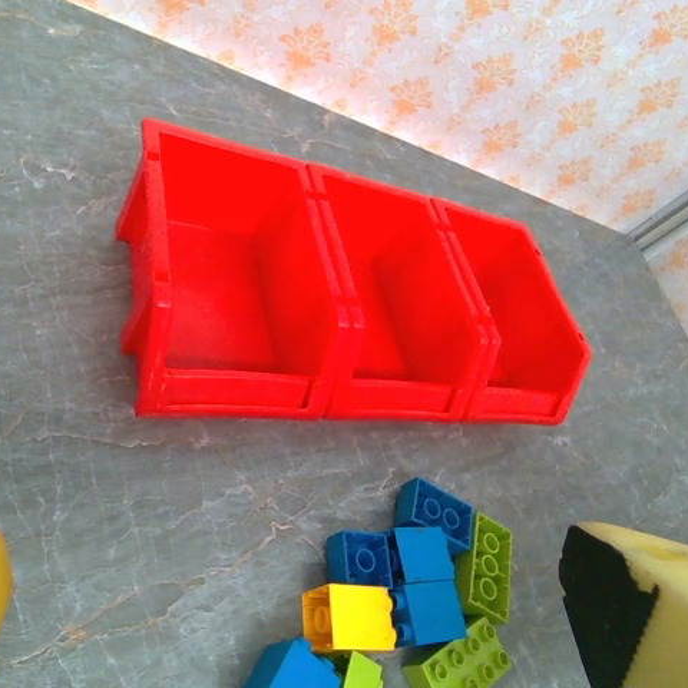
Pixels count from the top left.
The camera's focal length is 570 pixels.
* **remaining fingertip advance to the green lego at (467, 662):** 14.7 cm
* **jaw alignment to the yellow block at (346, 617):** right 3.5 cm; down 18.6 cm
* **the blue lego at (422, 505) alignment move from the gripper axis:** right 9.4 cm; down 18.6 cm
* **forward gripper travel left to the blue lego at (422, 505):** 22.2 cm
